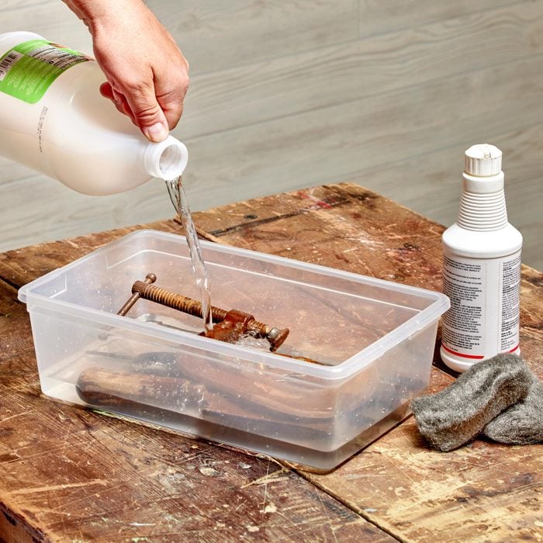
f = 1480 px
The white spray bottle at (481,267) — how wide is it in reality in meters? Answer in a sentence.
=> For the white spray bottle at (481,267), the width is 0.07 m.
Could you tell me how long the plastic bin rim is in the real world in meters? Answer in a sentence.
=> The span of the plastic bin rim along its longest direction is 0.34 m.
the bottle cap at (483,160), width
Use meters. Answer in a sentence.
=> The bottle cap at (483,160) is roughly 0.03 m across.
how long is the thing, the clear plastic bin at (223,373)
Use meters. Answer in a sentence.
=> The maximum extent of the clear plastic bin at (223,373) is roughly 0.34 m.
